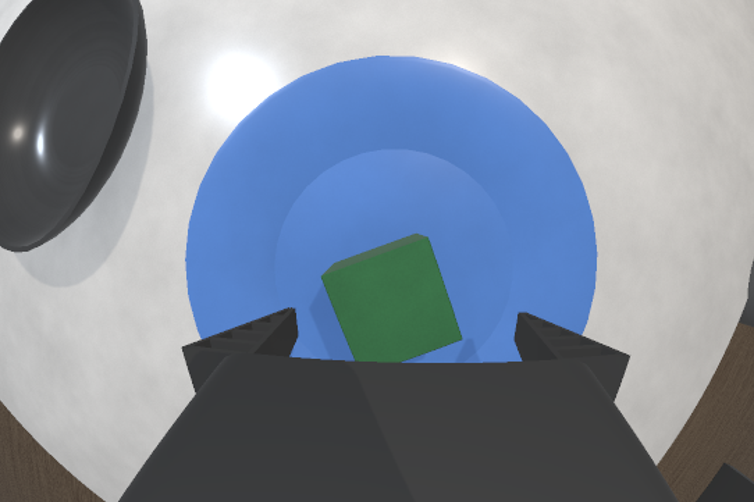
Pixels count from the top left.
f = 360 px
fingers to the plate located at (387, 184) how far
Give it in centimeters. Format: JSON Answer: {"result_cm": 7.3}
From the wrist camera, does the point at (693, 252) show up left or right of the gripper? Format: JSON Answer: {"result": "right"}
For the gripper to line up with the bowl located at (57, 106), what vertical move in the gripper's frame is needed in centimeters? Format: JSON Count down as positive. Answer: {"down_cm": -12.5}
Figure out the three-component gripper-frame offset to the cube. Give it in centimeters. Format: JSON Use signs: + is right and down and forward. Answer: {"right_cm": -0.5, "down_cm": -1.1, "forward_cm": -0.2}
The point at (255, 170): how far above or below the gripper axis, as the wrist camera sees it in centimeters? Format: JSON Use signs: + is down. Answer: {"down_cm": -6.1}
